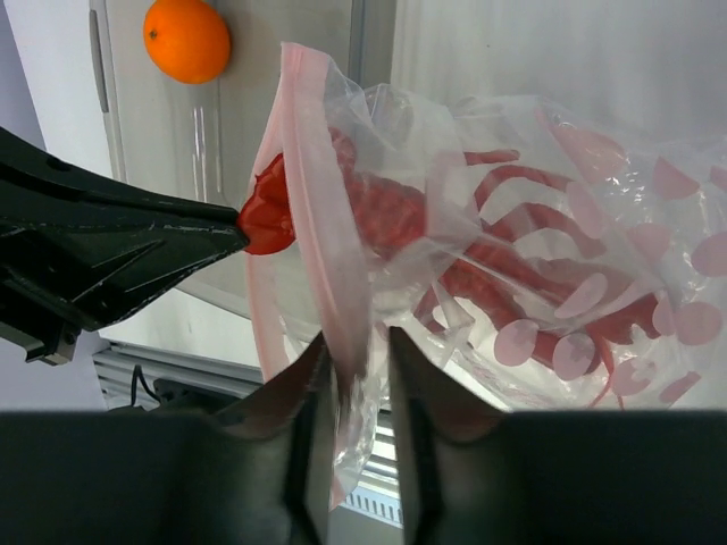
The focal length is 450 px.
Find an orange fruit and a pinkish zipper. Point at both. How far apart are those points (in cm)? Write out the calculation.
Orange fruit: at (187, 38), depth ≈ 40.0 cm
Pinkish zipper: at (324, 227), depth ≈ 13.6 cm
Gap in the image plane ≈ 25.2 cm
Depth gap = 40.0 - 13.6 = 26.4 cm
Distance = sqrt(gap in the image plane^2 + depth gap^2) = sqrt(25.2^2 + 26.4^2) = 36.5 cm
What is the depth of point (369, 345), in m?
0.142
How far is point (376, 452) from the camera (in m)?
0.486
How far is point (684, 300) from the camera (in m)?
0.284
